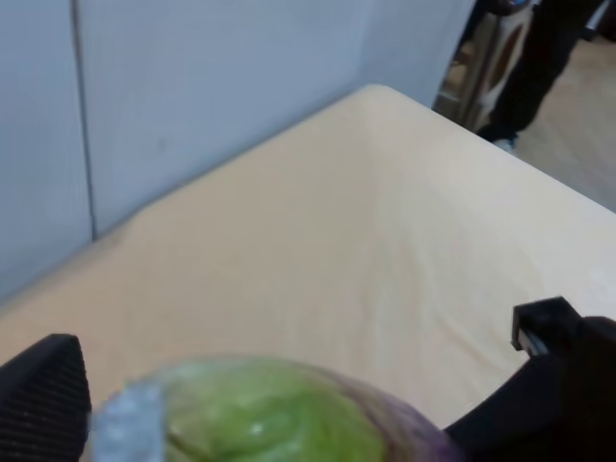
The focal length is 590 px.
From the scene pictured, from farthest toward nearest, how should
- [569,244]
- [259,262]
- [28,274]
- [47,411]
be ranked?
[569,244]
[259,262]
[28,274]
[47,411]

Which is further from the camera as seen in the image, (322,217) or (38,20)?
(322,217)

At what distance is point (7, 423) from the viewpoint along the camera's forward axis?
0.09m

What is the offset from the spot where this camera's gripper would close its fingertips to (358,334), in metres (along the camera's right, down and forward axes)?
(0.034, 0.053, 0.345)

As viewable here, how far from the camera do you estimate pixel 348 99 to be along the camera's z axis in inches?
27.68

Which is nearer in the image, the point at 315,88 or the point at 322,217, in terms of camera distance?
the point at 322,217

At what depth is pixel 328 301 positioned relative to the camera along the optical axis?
48.3 centimetres

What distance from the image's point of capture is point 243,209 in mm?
540

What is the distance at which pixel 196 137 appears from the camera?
1.690 ft

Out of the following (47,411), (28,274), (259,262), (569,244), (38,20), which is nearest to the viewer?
(47,411)

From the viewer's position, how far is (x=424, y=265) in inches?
21.03

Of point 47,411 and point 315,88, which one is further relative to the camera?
point 315,88

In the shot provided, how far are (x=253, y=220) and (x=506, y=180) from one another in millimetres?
297

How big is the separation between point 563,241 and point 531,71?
850 mm

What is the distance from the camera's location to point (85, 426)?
4.67 inches

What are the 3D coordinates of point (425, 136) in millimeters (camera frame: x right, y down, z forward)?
(133, -112, 681)

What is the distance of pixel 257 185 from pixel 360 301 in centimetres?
16.0

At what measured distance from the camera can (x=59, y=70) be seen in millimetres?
356

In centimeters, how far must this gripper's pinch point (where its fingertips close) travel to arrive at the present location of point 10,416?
5.8

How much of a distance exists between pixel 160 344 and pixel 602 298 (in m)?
0.40

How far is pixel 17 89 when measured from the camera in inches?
13.44

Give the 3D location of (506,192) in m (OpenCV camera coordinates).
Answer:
(0.210, -0.042, 0.633)

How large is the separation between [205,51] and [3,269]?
0.713 ft

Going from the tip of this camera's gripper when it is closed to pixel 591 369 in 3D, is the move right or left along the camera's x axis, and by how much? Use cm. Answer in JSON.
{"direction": "right", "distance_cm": 4.9}

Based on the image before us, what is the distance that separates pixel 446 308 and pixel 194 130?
26.4 centimetres

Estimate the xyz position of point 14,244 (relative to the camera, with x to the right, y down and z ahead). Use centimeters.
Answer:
(-20.7, 0.9, 41.4)

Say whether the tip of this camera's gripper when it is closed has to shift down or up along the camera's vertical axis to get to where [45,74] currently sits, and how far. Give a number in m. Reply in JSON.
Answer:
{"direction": "up", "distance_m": 0.121}
